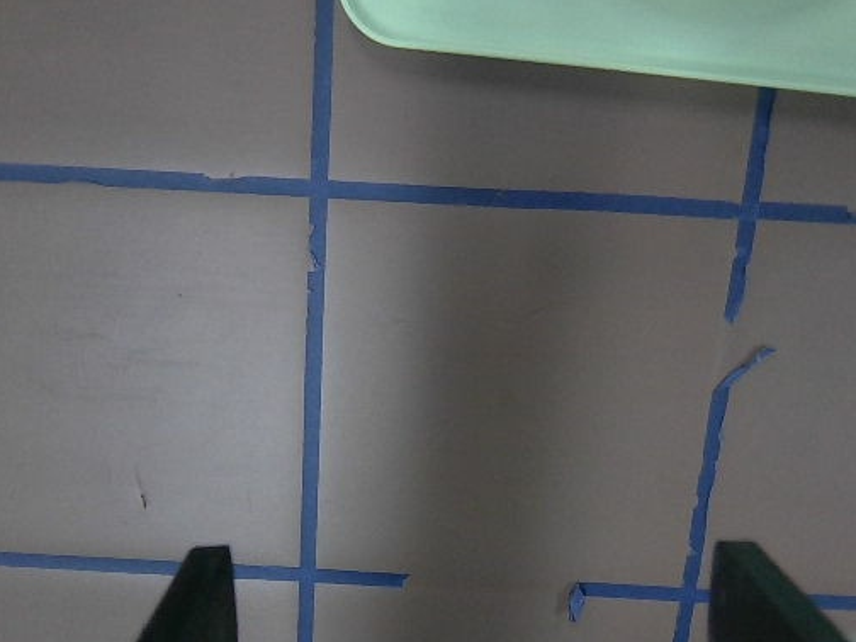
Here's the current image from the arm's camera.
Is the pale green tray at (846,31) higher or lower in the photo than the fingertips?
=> The pale green tray at (846,31) is higher in the photo.
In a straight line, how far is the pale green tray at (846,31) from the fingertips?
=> Looks like 393 mm.
